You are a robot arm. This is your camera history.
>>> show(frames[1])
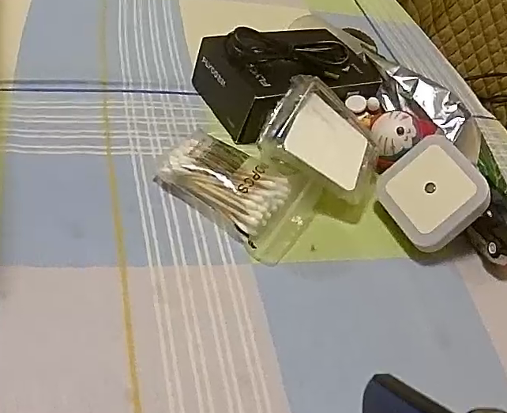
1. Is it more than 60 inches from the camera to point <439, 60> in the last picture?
nope
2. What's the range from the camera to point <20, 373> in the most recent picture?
roughly 10.1 inches
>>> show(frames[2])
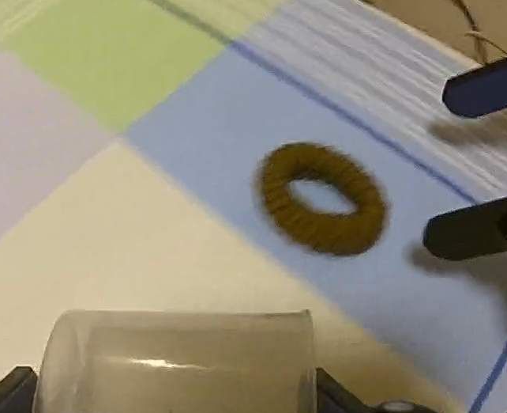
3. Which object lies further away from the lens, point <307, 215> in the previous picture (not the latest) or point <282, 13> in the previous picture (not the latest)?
point <282, 13> in the previous picture (not the latest)
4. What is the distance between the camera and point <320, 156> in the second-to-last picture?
roughly 15.0 inches
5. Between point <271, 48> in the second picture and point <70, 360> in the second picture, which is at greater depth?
point <271, 48> in the second picture
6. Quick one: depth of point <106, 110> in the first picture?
roughly 16.5 inches
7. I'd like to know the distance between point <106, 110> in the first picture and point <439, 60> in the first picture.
roughly 15.5 inches
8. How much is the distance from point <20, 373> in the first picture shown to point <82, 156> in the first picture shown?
roughly 6.6 inches
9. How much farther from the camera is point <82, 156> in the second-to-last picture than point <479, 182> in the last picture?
5.7 inches
